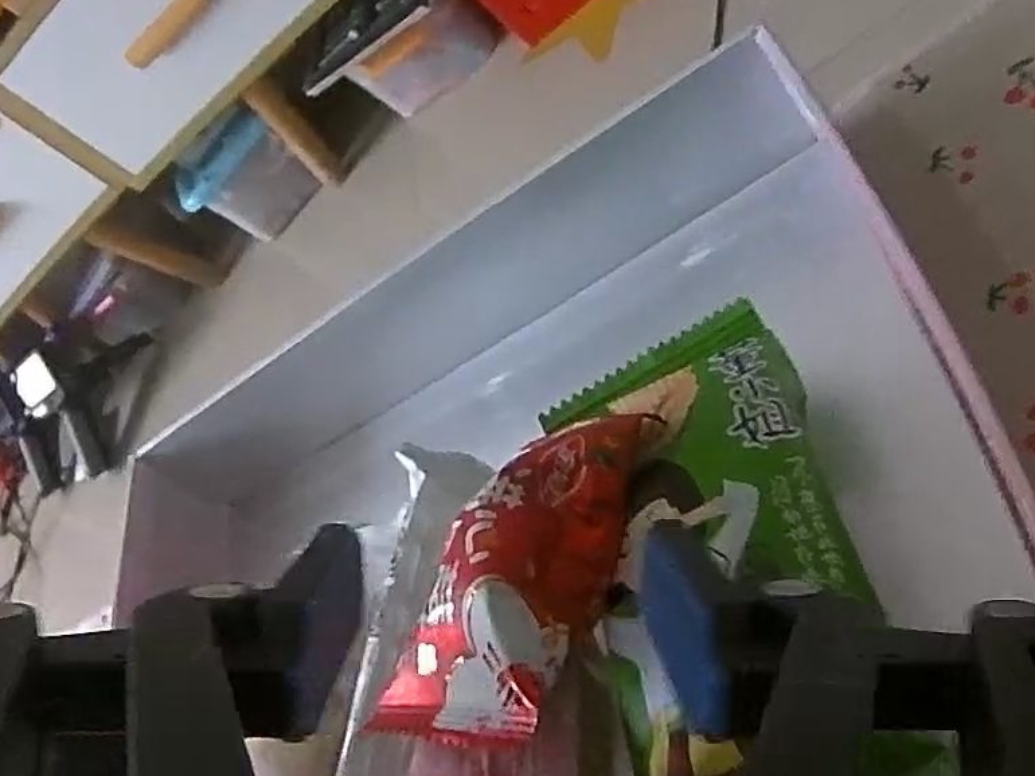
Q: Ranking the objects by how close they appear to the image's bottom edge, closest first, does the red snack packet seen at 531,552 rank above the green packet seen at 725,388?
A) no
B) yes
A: B
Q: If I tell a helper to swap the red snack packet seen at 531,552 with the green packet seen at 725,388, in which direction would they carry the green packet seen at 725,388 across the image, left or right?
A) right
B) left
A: B
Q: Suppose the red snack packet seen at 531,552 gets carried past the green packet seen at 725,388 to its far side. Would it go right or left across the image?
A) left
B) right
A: B
